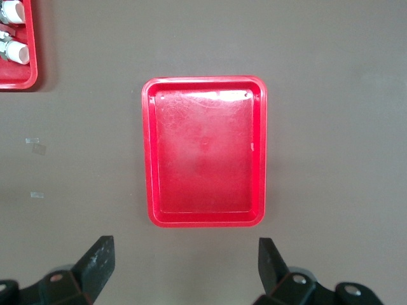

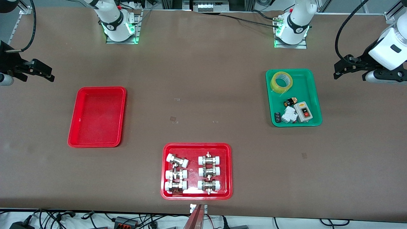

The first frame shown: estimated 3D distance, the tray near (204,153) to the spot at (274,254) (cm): 44
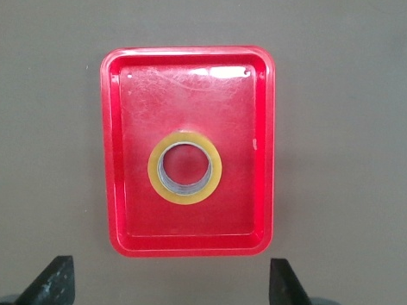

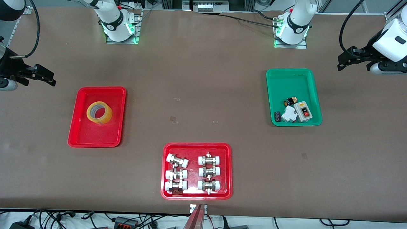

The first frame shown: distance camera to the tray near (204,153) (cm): 56
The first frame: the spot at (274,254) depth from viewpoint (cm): 13
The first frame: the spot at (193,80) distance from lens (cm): 52
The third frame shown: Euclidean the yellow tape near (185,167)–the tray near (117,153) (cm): 11
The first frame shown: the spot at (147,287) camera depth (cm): 62
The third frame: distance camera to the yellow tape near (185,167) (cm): 55
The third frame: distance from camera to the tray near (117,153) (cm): 53
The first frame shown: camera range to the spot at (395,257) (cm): 59
